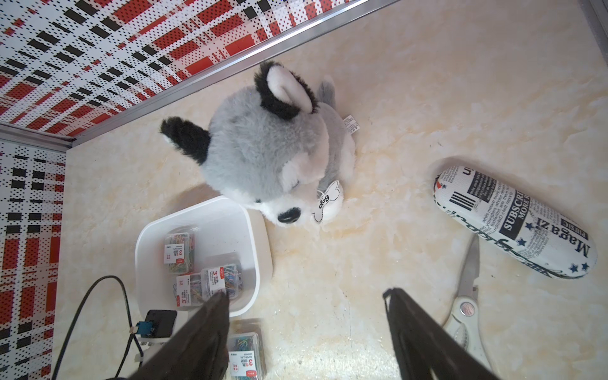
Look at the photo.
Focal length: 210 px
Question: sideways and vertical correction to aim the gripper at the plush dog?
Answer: 0.9 inches left, then 1.7 inches up

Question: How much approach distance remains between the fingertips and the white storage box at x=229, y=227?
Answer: Around 10.3 inches

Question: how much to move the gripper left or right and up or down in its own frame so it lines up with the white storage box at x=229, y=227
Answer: 5.8 inches left, then 6.0 inches down

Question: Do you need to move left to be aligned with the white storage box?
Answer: Yes

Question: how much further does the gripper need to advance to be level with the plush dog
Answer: Around 3.2 inches

